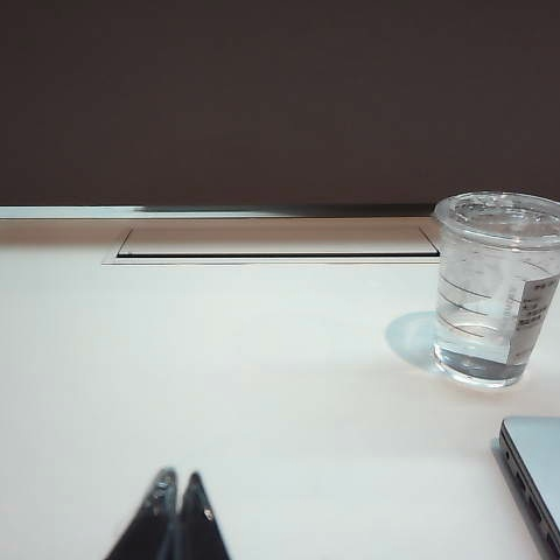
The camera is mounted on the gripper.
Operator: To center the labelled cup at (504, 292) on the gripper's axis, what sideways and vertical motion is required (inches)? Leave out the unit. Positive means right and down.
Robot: [+7.5, +4.0]
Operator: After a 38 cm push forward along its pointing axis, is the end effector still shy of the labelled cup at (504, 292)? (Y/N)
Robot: N
